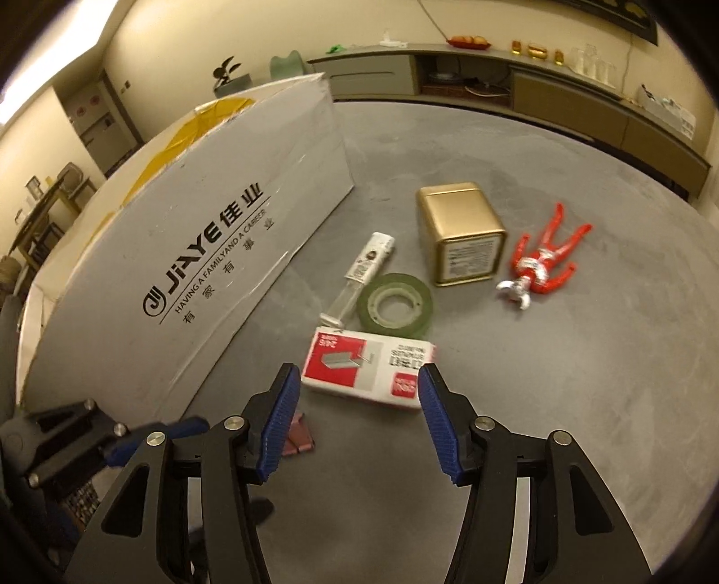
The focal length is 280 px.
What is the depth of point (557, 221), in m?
0.184
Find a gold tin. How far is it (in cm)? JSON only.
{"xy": [463, 236], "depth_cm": 14.4}
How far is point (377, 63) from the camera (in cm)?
104.3
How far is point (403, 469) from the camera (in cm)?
12.6
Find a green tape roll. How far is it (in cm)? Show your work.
Location: (405, 286)
Endpoints: (357, 299), (432, 309)
Size in pixels = √((432 − 357)² + (309 − 299)²) = 76 px
True size ≈ 4.8 cm
Distance = focal length × true size ÷ size in pixels = 280 × 4.8 ÷ 76 = 17.7 cm
